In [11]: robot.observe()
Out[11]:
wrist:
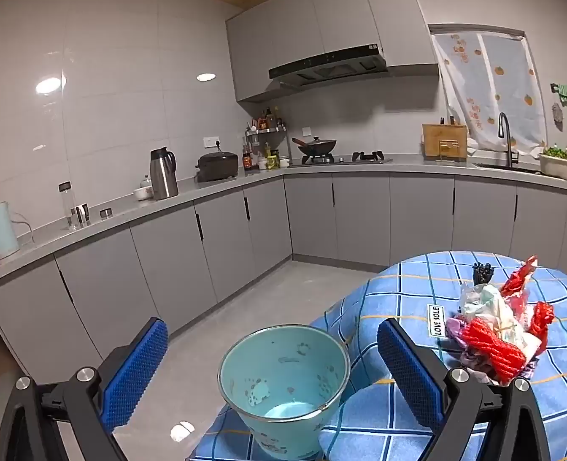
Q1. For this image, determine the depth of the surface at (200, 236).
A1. That's 1.41 meters.

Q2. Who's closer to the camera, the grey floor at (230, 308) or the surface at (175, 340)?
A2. Closer: the surface at (175, 340)

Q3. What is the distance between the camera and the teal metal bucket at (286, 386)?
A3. Looks like 0.52 meters.

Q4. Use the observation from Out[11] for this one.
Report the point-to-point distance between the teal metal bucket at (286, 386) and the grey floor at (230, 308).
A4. About 1.18 meters, straight-line.

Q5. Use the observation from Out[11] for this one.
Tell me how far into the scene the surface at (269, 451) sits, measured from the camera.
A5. 0.37 meters from the camera.

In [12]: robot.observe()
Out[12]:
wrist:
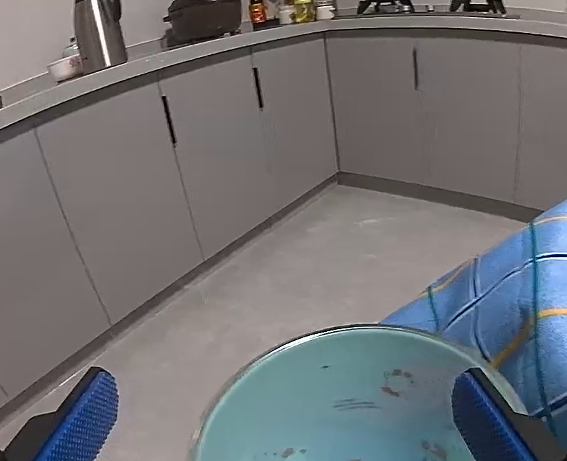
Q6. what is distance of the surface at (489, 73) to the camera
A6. 1.32 meters.

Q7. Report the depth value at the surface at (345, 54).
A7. 1.66 meters from the camera.

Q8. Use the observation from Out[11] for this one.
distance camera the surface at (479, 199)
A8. 1.23 meters or so.

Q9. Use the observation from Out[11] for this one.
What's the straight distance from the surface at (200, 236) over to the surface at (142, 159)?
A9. I'd say 0.78 meters.

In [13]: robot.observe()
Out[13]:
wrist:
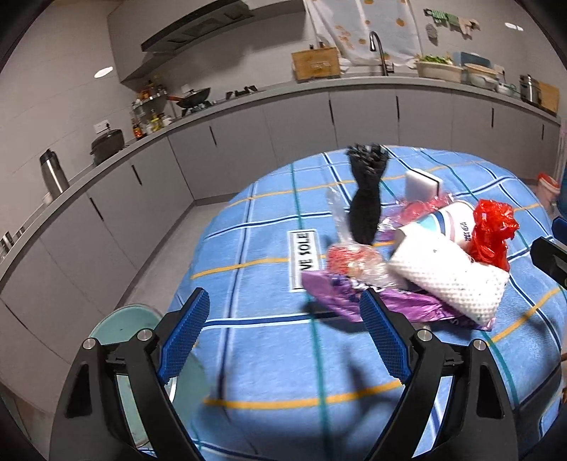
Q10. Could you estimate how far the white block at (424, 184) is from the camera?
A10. Depth: 0.25 meters.

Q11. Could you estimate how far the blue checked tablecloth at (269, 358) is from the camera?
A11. About 0.16 meters from the camera.

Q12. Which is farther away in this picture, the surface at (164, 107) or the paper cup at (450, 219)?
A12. The surface at (164, 107) is further.

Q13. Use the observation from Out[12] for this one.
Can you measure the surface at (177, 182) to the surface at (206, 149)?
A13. Estimated: 0.15 meters.

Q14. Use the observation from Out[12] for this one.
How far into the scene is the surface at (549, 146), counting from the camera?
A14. 1.29 meters, roughly.

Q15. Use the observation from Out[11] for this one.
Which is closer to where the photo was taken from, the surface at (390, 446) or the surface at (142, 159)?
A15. It's the surface at (390, 446).

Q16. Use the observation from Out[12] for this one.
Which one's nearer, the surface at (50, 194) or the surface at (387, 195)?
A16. It looks like the surface at (50, 194) is nearer.

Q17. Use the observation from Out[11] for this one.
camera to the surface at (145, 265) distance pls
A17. Around 1.13 meters.

